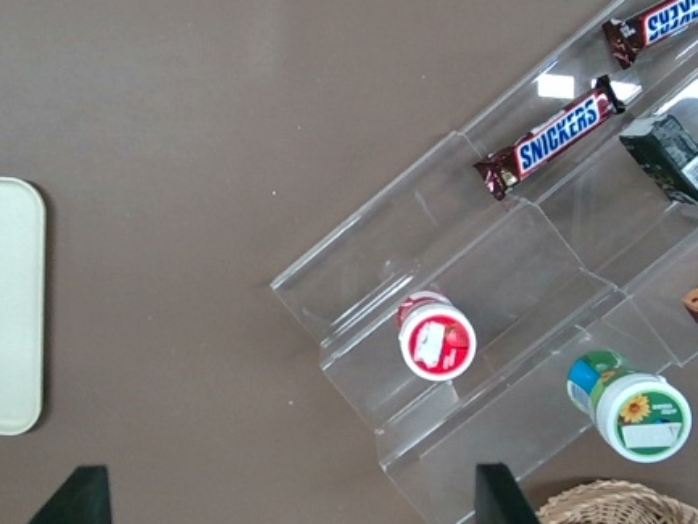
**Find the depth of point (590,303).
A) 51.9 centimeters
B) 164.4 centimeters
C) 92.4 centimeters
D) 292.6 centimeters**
A)

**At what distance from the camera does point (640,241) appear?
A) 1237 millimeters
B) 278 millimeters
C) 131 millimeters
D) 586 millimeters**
D)

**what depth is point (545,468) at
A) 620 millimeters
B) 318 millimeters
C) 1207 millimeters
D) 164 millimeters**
A)

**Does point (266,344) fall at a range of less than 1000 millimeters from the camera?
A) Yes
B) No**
A)

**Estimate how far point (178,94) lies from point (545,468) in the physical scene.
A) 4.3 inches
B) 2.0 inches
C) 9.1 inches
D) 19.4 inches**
D)

